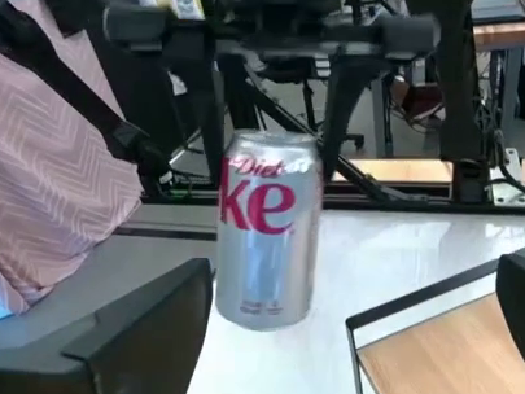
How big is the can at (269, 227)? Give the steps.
Real span ≈ 12.6 cm
Endpoints: (265, 330), (273, 133)
Span in the image = sqrt((273 - 265)^2 + (330 - 133)^2) = 197 px
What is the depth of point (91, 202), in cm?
225.9
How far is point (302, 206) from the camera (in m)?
0.250
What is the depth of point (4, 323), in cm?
180.1
